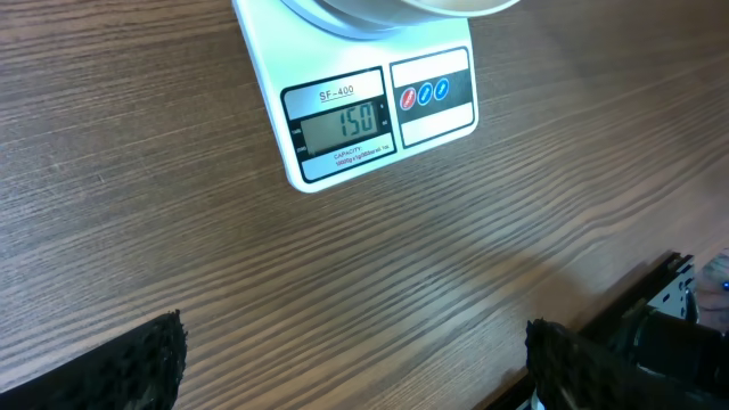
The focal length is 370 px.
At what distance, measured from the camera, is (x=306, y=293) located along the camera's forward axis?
0.241m

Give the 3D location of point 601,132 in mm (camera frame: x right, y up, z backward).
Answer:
(241, 75, -375)

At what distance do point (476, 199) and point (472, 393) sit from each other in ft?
0.568

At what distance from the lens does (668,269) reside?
1.467 ft

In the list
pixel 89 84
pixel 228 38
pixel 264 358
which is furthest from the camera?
pixel 264 358

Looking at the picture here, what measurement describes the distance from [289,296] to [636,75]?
422mm

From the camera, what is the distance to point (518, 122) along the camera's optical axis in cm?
31.6

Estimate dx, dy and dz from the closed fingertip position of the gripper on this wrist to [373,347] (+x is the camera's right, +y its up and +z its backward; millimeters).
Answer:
(6, -70, -175)

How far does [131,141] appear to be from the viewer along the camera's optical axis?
0.186 metres

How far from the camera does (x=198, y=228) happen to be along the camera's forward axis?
20.5 centimetres

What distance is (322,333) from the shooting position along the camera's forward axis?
24.9 centimetres

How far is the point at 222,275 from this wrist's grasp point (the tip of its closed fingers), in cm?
14.5

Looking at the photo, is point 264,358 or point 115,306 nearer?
point 115,306

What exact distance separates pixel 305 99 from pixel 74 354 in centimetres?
17.7

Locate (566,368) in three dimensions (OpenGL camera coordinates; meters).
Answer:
(0.045, -0.037, -0.083)

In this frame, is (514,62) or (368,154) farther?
(514,62)

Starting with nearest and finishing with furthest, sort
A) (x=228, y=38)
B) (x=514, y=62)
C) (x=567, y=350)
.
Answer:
(x=567, y=350), (x=228, y=38), (x=514, y=62)

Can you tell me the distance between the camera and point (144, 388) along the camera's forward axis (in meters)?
0.081

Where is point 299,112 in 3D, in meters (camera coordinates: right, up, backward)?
(-0.037, 0.052, -0.204)

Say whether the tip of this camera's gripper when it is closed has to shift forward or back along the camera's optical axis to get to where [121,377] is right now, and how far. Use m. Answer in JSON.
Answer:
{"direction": "back", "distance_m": 0.023}

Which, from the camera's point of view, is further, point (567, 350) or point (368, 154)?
point (368, 154)

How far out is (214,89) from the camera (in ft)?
0.660

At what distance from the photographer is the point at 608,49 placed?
1.197ft

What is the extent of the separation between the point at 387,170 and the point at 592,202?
0.829 feet

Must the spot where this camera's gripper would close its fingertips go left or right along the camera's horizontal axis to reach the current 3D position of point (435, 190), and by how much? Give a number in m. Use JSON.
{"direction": "right", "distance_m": 0.054}

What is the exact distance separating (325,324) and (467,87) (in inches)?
7.56

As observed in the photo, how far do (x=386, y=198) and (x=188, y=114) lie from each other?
0.441 feet
